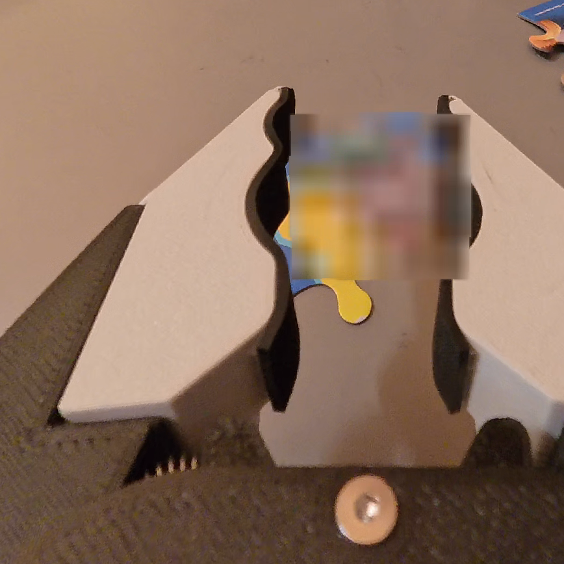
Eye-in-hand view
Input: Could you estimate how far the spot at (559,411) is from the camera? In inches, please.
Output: 2.5 in
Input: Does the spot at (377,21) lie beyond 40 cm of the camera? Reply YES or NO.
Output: NO
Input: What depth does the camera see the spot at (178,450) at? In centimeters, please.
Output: 7.3 cm
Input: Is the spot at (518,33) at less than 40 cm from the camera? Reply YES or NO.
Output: YES
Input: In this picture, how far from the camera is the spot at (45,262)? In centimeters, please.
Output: 20.7 cm
